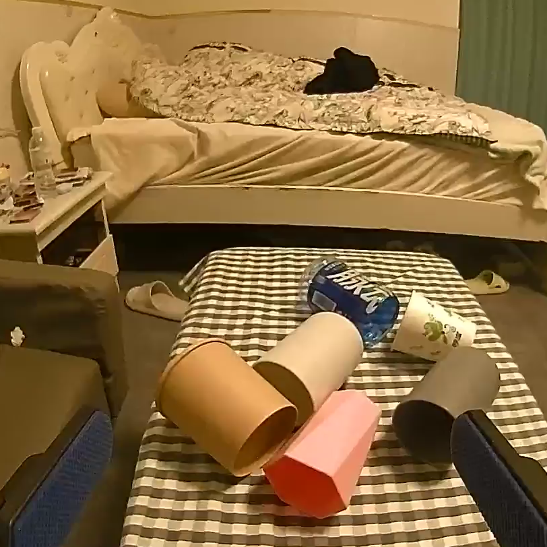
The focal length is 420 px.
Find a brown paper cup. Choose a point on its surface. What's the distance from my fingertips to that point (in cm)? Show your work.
Where the fingertips would meet: pixel (279, 402), depth ~ 13.1 cm
Brown paper cup: pixel (211, 393), depth ~ 30.1 cm
Forward = object depth - fingertip depth = 30.1 - 13.1 = 17.0 cm
Right of the fingertips ~ -5.1 cm
Down from the fingertips ~ 3.9 cm
Distance = sqrt(forward**2 + right**2 + down**2) = sqrt(17.0**2 + (-5.1)**2 + 3.9**2) = 18.2 cm
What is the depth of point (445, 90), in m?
2.46
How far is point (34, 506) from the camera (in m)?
0.07
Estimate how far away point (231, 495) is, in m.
0.30
